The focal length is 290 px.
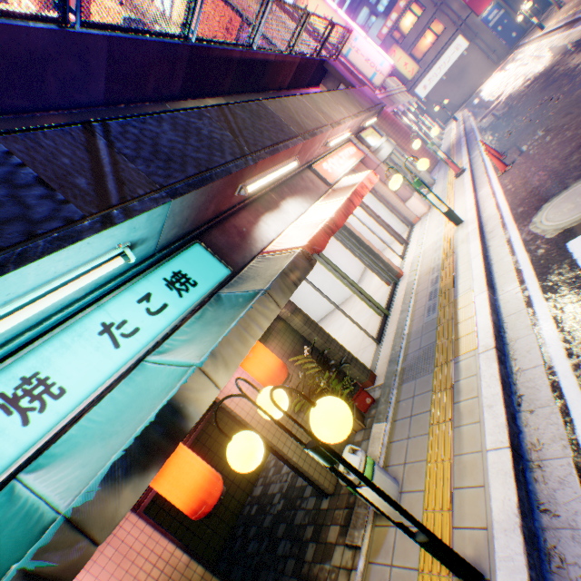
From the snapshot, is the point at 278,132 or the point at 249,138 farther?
the point at 278,132

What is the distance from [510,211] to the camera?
6.46 m

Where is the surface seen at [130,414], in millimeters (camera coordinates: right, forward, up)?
(-1461, 2648, -1130)

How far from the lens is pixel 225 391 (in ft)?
14.0

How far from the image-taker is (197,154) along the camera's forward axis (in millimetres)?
3984

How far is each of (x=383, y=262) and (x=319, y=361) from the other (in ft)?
14.5

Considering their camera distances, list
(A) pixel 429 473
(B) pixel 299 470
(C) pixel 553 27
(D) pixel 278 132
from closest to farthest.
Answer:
1. (A) pixel 429 473
2. (B) pixel 299 470
3. (D) pixel 278 132
4. (C) pixel 553 27

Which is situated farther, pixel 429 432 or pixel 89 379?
pixel 429 432

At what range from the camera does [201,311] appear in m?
3.85

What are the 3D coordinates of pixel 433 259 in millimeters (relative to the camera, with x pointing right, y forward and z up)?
(3697, 7512, 810)

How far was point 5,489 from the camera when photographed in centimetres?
219

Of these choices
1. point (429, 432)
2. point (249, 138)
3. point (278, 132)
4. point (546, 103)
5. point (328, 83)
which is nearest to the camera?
point (429, 432)

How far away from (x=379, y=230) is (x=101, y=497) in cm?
1248

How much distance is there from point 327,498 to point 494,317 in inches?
145

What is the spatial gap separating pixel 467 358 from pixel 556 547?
84.3 inches

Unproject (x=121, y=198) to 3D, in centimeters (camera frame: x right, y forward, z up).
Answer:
(-171, 294, 93)

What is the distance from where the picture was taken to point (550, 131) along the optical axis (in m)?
7.80

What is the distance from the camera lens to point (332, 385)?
468 cm

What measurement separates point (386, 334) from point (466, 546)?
4380 millimetres

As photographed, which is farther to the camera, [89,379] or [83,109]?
[83,109]

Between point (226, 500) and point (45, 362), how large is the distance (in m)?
5.29

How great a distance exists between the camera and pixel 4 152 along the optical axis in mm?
2551

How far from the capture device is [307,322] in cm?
536
